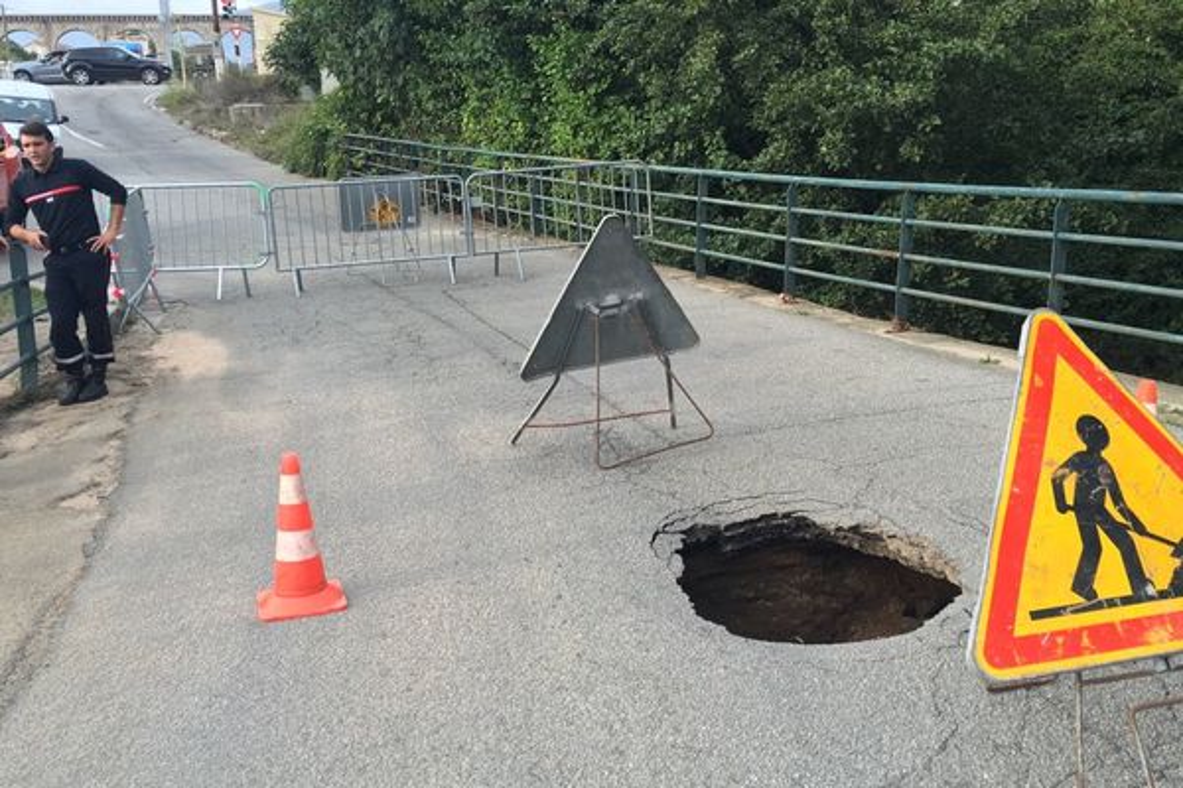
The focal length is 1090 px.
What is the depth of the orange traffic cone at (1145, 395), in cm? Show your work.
Edges: (1153, 380), (1153, 415)
Real size ≈ 13.6 cm
Apparent size = 415 - 380 = 35 px
Depth = focal length · real size / apparent size = 1090 · 13.6 / 35 = 423.5 cm
